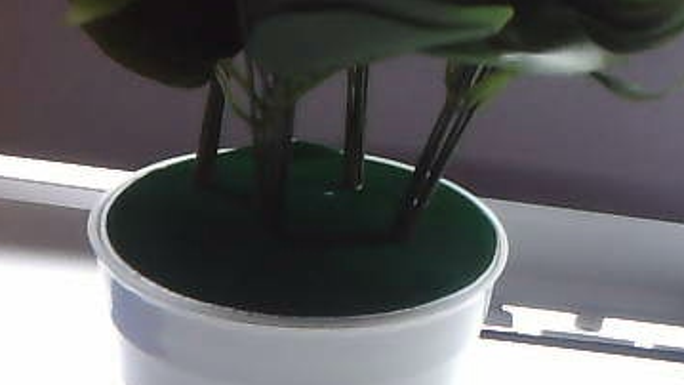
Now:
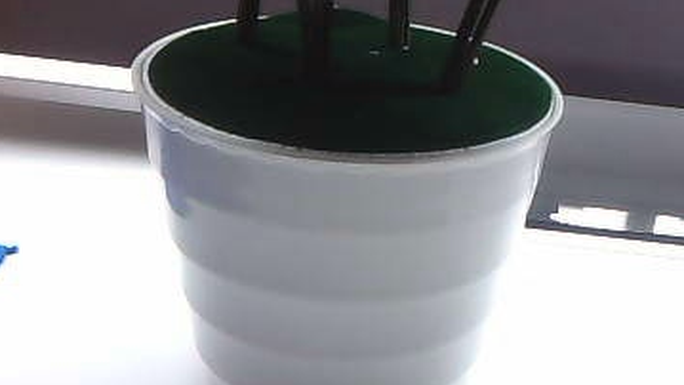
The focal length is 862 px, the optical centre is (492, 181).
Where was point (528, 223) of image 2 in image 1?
[478, 332]
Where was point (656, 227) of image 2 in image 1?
[602, 330]
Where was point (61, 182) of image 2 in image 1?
[13, 288]
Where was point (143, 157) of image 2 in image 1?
[97, 260]
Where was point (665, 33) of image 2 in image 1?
[612, 144]
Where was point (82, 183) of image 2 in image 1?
[34, 290]
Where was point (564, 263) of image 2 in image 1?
[512, 377]
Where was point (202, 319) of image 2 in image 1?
out of view
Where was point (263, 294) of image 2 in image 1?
out of view
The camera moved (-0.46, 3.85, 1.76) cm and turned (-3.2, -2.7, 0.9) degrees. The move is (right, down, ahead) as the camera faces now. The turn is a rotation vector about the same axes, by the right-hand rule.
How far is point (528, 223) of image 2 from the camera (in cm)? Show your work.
In image 1: (478, 332)
Lens distortion: small
Without the rotation = (478, 332) rotated by (3.2, 2.7, -0.9) degrees = (521, 283)
Disparity in y = 283 − 223 = 60 px
Pixels from centre = 283 − 181 = 102 px
Depth = (focal length × move down − pixels from centre × move ahead) / disparity = (862 × 3.85 − 102 × 1.76) / 60 = (3318.7 − 179.52) / 60 = 3139.18 / 60 = 52.3 cm
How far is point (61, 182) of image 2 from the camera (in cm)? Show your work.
In image 1: (13, 288)
Lens distortion: small
Without the rotation = (13, 288) rotated by (3.2, 2.7, -0.9) degrees = (69, 244)
Disparity in y = 244 − 182 = 62 px
Pixels from centre = 244 − 181 = 63 px
Depth = (focal length × move down − pixels from centre × move ahead) / disparity = (862 × 3.85 − 63 × 1.76) / 62 = (3318.7 − 110.88) / 62 = 3207.82 / 62 = 51.7 cm
